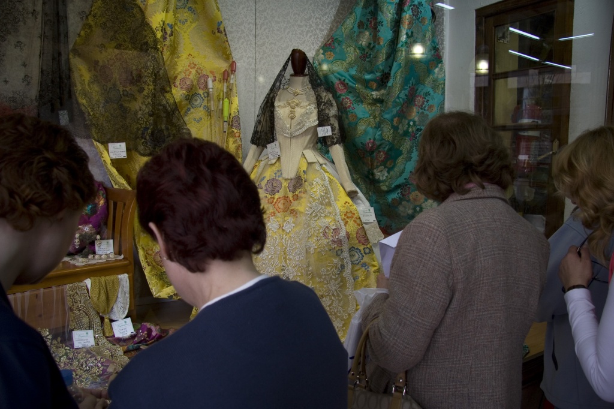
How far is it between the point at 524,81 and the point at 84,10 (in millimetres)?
2375

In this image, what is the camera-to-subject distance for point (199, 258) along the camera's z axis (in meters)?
0.75

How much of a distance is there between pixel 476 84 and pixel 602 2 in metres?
0.72

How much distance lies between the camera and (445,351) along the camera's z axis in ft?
3.70

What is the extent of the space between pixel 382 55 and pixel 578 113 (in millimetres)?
1145

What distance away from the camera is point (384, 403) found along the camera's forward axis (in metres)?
1.16

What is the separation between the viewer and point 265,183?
2.60 metres

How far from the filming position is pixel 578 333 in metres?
1.11

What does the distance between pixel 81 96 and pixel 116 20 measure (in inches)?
17.9

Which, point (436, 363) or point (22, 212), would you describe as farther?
point (436, 363)

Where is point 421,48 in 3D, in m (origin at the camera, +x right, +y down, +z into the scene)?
(0.70, -0.94, 2.97)

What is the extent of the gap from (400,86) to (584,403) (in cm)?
207

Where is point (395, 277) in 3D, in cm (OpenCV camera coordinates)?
(20, 17, 112)

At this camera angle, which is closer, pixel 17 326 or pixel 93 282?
pixel 17 326

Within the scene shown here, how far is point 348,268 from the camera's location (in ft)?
7.84

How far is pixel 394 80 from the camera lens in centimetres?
297

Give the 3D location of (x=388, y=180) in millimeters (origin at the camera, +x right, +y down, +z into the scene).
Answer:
(511, -148, 3055)

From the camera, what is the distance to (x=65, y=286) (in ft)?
7.95

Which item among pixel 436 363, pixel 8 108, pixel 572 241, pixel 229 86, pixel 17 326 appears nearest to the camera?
pixel 17 326

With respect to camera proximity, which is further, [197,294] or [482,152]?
[482,152]

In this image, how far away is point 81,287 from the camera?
2.48 meters

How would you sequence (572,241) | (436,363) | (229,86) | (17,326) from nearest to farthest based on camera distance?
(17,326)
(436,363)
(572,241)
(229,86)

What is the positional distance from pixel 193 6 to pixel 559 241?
2.39 metres
